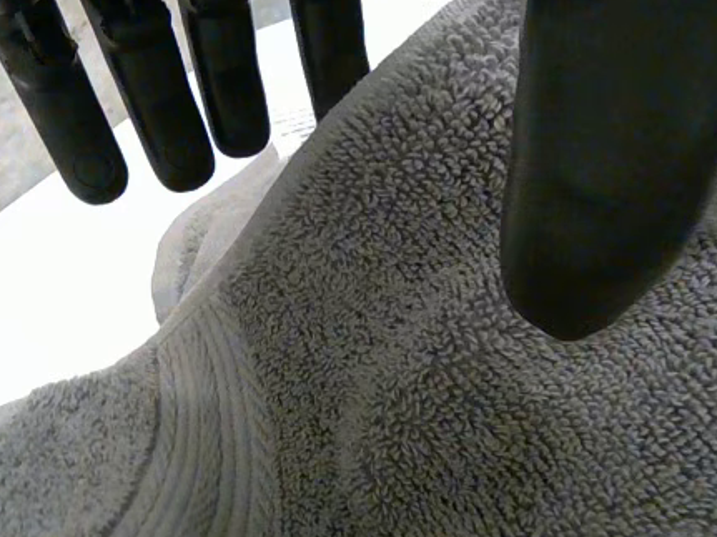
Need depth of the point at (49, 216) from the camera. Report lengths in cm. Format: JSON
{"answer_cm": 55.2}
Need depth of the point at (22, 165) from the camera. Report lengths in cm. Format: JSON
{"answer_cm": 63.0}
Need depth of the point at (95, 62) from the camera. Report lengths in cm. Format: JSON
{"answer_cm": 70.3}
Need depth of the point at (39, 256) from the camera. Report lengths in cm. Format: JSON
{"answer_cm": 48.7}
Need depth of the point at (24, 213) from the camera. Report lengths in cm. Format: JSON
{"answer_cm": 58.0}
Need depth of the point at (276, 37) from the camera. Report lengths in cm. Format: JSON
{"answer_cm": 76.6}
